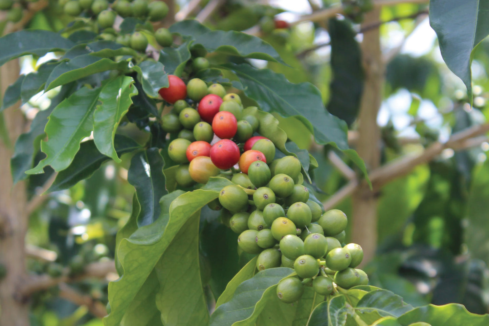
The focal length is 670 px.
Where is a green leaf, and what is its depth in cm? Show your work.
Location: (295, 106)
Edges: (228, 63), (365, 169)
Span in pixels = sqrt((365 - 228)^2 + (169 - 63)^2) = 173 px
True span ≈ 9.2 cm
Depth = focal length * true span / span in pixels = 670 * 9.2 / 173 = 35.6 cm
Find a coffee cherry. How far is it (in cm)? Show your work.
Location: (202, 169)
Edges: (188, 168), (219, 171)
Span in pixels = sqrt((219 - 188)^2 + (171 - 168)^2) = 31 px
True span ≈ 1.4 cm
Depth = focal length * true span / span in pixels = 670 * 1.4 / 31 = 30.3 cm
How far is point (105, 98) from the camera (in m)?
0.315
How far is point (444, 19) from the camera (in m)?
0.296
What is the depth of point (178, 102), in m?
0.333
